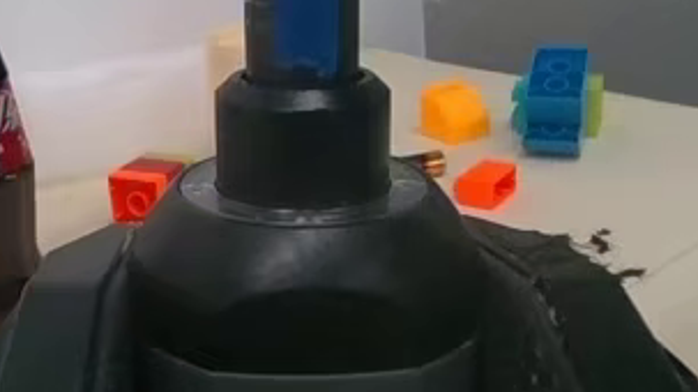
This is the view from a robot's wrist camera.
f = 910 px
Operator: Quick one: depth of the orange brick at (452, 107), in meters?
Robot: It's roughly 0.558 m from the lens.
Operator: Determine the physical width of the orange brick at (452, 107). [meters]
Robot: Probably around 0.039 m.
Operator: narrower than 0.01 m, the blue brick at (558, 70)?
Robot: no
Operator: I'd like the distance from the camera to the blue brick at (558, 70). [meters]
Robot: About 0.526 m from the camera.
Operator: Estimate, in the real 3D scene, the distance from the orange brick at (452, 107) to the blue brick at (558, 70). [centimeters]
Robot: About 6.5 cm, straight-line.
